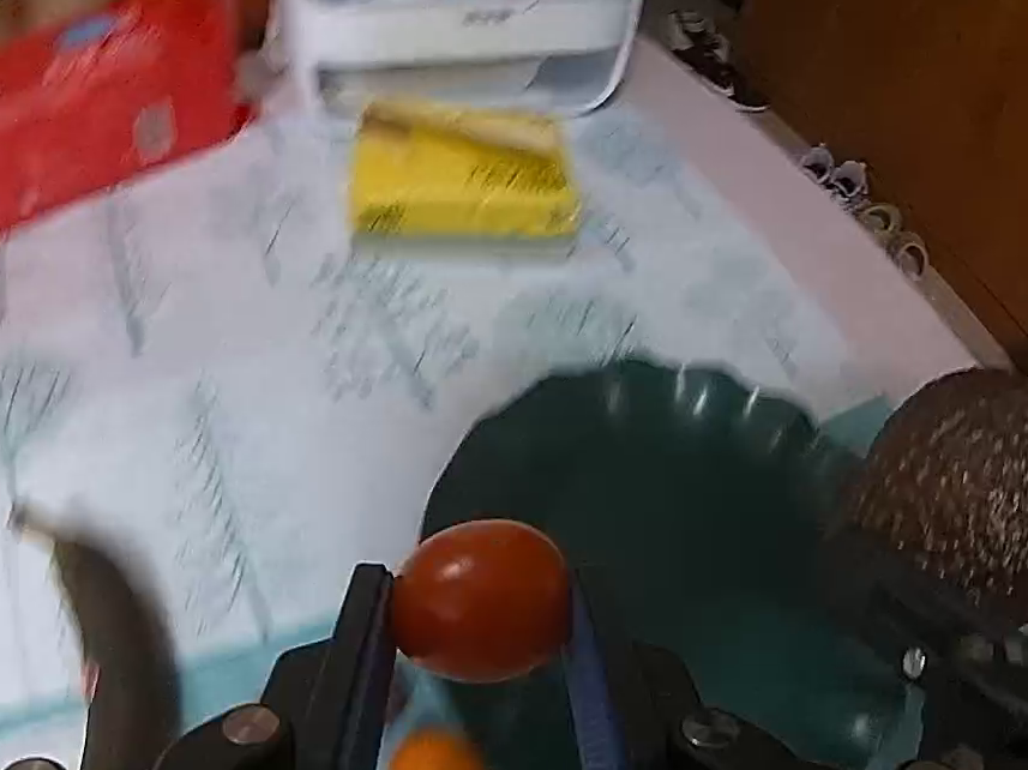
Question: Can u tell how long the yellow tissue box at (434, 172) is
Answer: Approximately 12.7cm

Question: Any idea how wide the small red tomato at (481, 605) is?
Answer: Approximately 2.7cm

